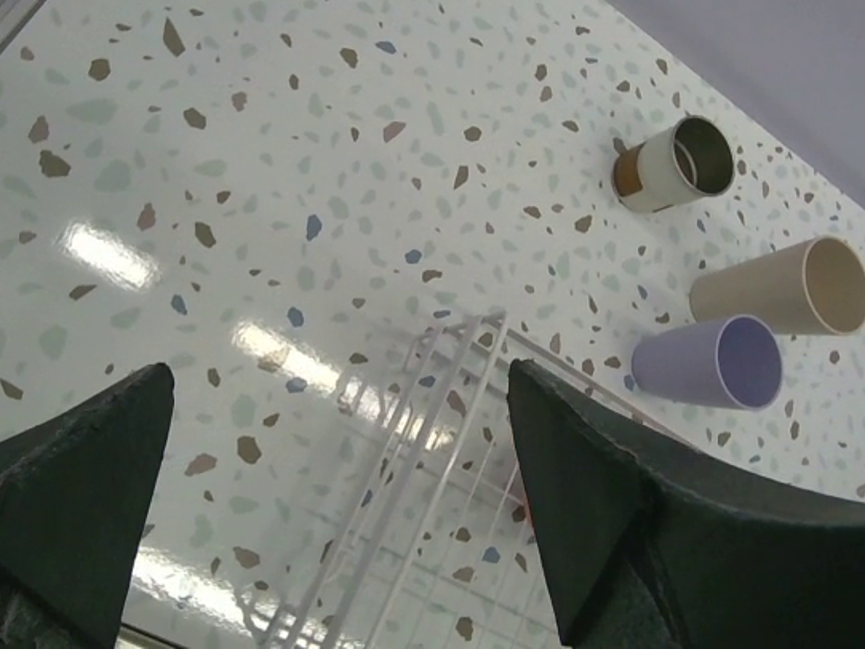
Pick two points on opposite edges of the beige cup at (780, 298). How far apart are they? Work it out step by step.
Real size ~ 7.3 cm
Edge pixels: (780, 251), (780, 333)
Size in the image = 333 - 251 = 82 px
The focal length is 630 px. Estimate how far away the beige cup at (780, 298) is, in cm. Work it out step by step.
Distance = focal length * real size / size in the image = 630 * 7.3 / 82 = 56.1 cm
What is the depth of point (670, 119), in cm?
67.4
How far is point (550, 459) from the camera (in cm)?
11.8
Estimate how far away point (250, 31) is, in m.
0.510
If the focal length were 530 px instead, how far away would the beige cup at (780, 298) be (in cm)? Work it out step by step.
Distance = focal length * real size / size in the image = 530 * 7.3 / 82 = 47.2 cm
